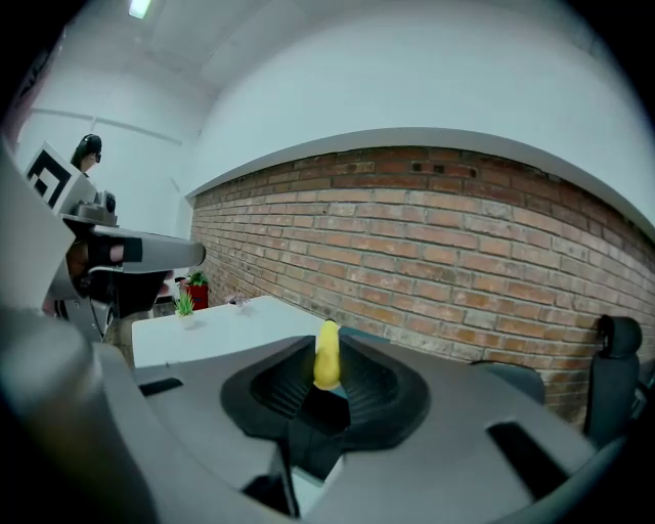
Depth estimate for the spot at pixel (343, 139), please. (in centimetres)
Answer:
~44.5 cm
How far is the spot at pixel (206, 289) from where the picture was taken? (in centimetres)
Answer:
~118.5 cm
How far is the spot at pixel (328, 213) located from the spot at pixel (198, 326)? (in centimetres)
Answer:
~60.4 cm
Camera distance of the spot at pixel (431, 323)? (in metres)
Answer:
~0.422 m
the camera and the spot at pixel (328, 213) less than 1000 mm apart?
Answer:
yes
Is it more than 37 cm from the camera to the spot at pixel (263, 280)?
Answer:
yes
